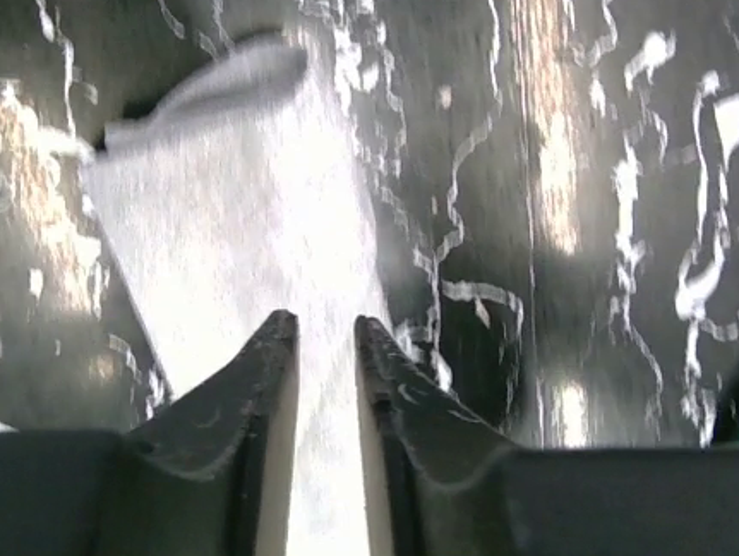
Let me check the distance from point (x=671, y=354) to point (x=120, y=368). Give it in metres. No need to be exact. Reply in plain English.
approx 0.24 m
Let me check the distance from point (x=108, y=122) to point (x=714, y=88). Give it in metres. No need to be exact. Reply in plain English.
approx 0.22 m
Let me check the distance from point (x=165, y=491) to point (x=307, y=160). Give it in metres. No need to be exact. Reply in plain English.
approx 0.19 m
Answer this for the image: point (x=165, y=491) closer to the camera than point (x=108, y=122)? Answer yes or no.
yes
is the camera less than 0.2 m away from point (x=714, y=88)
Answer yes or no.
no
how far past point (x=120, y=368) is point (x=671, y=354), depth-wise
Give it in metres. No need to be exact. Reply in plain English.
Depth difference is 0.07 m.
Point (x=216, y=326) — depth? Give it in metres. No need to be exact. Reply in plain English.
Maybe 0.24 m.
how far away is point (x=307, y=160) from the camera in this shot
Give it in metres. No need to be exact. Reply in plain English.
I'd say 0.23 m.
